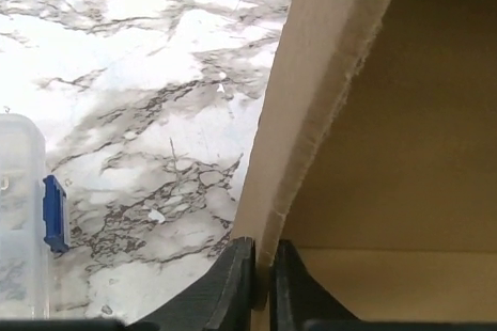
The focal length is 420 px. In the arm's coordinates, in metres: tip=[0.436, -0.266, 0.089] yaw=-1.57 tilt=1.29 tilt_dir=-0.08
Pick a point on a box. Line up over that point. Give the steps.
Box: at (436, 156)
Where the gripper would land: (231, 285)
Offset right in the picture: about 0.079 m
Offset up in the picture: about 0.049 m
Picture right, in the arm's axes = (cos(yaw), sin(yaw)) = (cos(-1.57), sin(-1.57)) = (0.001, -1.000)
Picture up, in the arm's axes = (-sin(yaw), cos(yaw)) = (1.000, 0.001)
Move = offset right * picture right + offset up * picture up = 0.079 * (0.001, -1.000) + 0.049 * (1.000, 0.001) = (0.049, -0.079) m
New position = tip + move = (0.436, -0.266) + (0.049, -0.079) = (0.485, -0.345) m
Length of the move = sqrt(0.049^2 + (-0.079)^2) = 0.093 m
Already lined up (within 0.02 m)? 0.093 >= 0.02, so no
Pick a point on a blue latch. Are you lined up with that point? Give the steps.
Blue latch: at (57, 238)
Where the gripper would land: (231, 285)
Offset right in the picture: about -0.080 m
Offset up in the picture: about 0.013 m
Picture right, in the arm's axes = (cos(yaw), sin(yaw)) = (cos(-1.57), sin(-1.57)) = (0.001, -1.000)
Picture up, in the arm's axes = (-sin(yaw), cos(yaw)) = (1.000, 0.001)
Move = offset right * picture right + offset up * picture up = -0.080 * (0.001, -1.000) + 0.013 * (1.000, 0.001) = (0.013, 0.080) m
New position = tip + move = (0.436, -0.266) + (0.013, 0.080) = (0.449, -0.186) m
Length of the move = sqrt(0.013^2 + 0.080^2) = 0.081 m
Lined up (within 0.02 m)? 0.081 >= 0.02, so no
